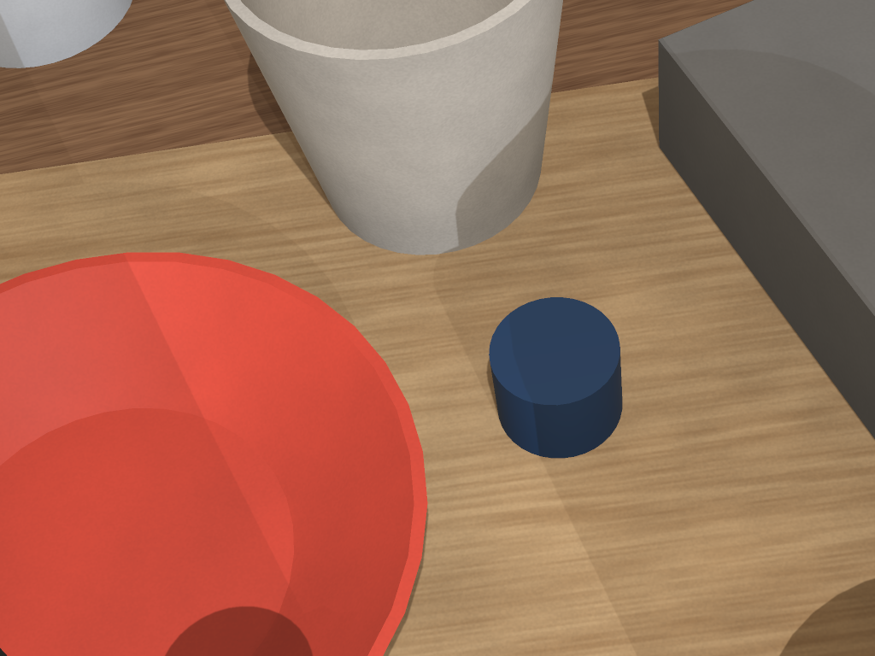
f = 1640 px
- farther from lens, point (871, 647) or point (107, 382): Point (107, 382).
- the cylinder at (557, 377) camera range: 38 cm.
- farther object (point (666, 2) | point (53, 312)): Point (666, 2).
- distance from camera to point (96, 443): 40 cm.
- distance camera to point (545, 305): 39 cm.
